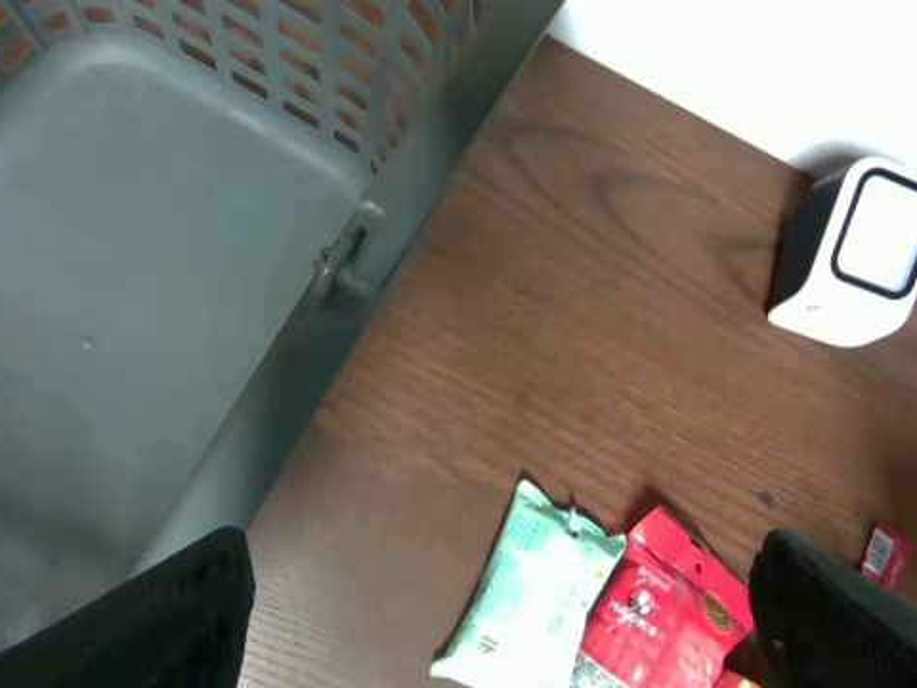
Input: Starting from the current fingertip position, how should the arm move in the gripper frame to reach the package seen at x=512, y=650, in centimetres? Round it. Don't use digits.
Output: Right by one centimetre, down by twenty-six centimetres, forward by nineteen centimetres
